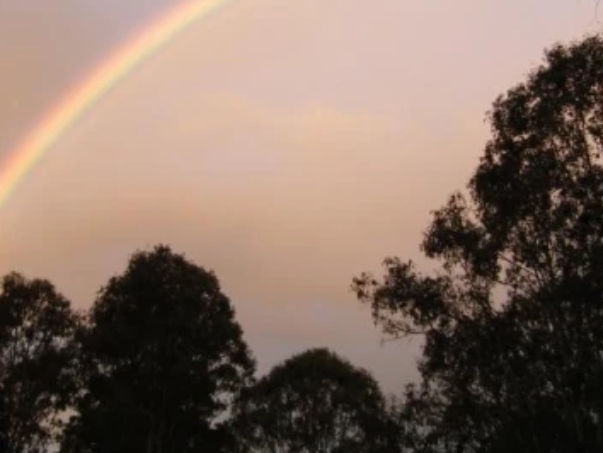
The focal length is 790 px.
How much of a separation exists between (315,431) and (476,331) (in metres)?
18.0

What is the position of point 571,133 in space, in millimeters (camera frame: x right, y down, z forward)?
(6767, -2376, 20385)

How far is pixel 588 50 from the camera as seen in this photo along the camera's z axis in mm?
20059

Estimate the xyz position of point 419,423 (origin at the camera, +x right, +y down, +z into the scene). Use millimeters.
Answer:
(3520, 5901, 24881)

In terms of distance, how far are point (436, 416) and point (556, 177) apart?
797cm

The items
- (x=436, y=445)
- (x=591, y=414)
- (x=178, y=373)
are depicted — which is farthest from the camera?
(x=178, y=373)

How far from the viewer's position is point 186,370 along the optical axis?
32.4m

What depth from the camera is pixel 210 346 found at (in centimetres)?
3286

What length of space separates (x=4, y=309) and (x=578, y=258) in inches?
1084

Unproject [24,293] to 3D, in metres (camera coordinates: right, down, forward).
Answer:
(-13.48, 3.28, 37.79)

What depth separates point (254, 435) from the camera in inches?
1521

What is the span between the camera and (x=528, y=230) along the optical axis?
829 inches

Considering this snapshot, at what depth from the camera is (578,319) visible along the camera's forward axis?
20292mm

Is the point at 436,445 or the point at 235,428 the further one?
the point at 235,428

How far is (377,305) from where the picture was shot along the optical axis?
74.8 ft

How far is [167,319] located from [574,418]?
17115 millimetres

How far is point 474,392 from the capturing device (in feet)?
74.4

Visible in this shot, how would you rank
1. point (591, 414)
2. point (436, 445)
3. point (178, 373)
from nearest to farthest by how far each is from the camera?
1. point (591, 414)
2. point (436, 445)
3. point (178, 373)

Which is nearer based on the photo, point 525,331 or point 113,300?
point 525,331

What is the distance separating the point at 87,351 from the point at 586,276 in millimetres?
22151

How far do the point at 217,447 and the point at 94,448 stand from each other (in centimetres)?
529

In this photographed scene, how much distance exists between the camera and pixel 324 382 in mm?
39009

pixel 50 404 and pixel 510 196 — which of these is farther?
pixel 50 404
